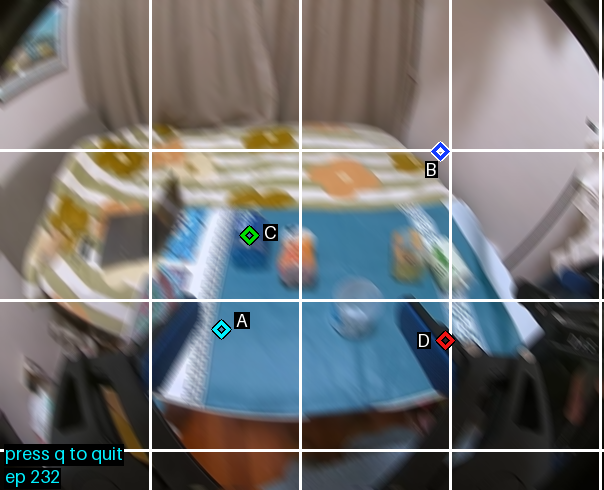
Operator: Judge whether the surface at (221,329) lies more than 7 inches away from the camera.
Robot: Yes
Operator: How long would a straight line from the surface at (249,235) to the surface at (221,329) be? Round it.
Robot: 6 inches or so.
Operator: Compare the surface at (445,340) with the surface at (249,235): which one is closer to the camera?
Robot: The surface at (445,340) is closer to the camera.
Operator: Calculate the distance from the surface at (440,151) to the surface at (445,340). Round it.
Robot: Roughly 51 inches in a straight line.
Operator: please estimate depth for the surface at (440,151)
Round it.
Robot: The camera is 41 inches from the surface at (440,151).
